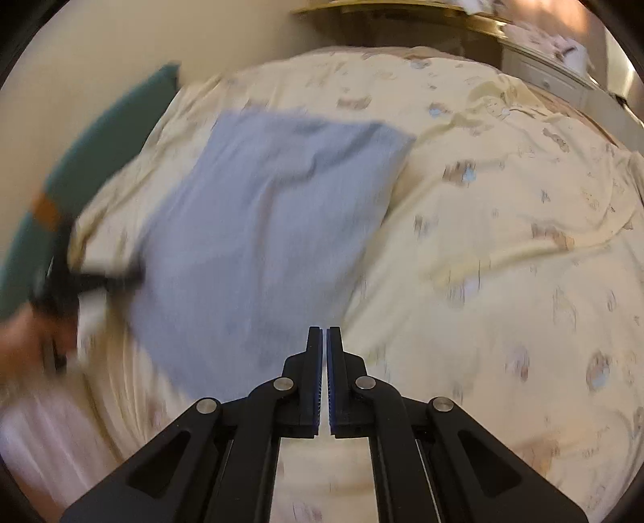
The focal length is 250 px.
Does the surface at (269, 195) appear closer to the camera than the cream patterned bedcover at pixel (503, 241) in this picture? no
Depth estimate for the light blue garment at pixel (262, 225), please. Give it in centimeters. 25.0 cm
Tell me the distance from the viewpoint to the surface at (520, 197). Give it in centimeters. 22.3 cm
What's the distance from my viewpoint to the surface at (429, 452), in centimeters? 5.4 cm
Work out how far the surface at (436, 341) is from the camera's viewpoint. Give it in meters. 0.183 m
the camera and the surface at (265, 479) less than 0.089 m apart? yes
